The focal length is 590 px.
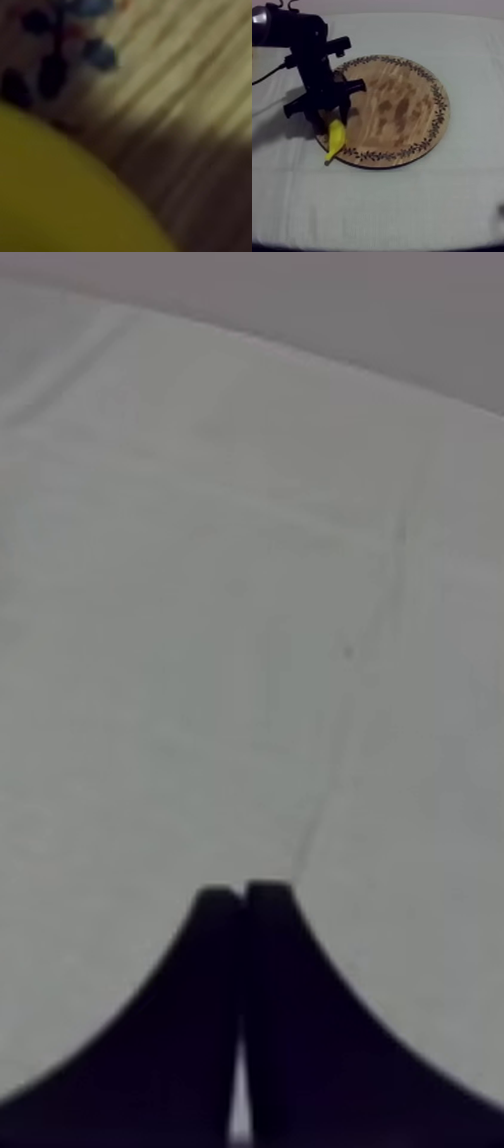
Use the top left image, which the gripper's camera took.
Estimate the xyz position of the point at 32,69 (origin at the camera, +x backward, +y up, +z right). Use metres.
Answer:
(-0.118, 0.011, -0.019)

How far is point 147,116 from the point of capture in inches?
4.59

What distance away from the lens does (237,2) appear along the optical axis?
0.372 feet

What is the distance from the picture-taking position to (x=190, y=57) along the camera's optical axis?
0.117 metres

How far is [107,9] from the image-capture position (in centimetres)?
11.4

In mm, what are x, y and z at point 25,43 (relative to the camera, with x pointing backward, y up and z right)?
(-116, 16, -20)

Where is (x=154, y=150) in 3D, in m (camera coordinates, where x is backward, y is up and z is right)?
(-0.116, -0.005, 0.006)

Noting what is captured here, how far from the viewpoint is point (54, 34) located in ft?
0.379

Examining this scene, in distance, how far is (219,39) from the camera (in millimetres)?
116

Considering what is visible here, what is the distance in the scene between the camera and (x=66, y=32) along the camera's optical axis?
0.116 meters

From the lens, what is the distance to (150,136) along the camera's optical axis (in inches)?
4.57

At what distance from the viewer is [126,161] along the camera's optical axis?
0.115 meters
